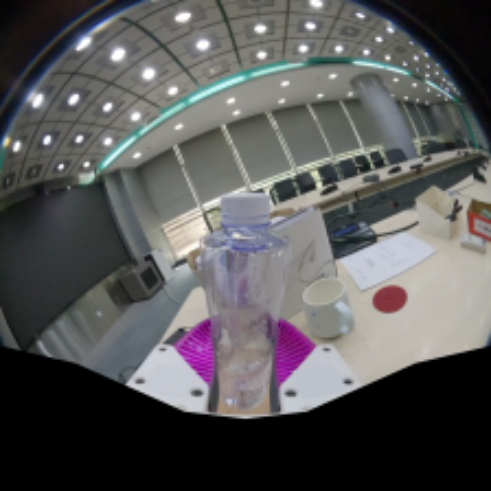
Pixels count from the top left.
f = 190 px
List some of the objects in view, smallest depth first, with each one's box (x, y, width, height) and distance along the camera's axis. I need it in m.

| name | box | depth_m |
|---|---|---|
| red round coaster | [373, 287, 35, 26] | 0.321 |
| white mug | [302, 278, 53, 60] | 0.370 |
| white paper sheet | [342, 232, 94, 60] | 0.454 |
| black office chair | [386, 149, 22, 15] | 2.445 |
| black office chair | [370, 151, 16, 18] | 4.514 |
| black office chair | [355, 156, 18, 17] | 4.610 |
| black office chair | [340, 158, 17, 22] | 4.621 |
| black office chair | [318, 164, 22, 22] | 4.634 |
| black office chair | [274, 180, 24, 22] | 4.726 |
| black office chair | [296, 171, 20, 24] | 4.811 |

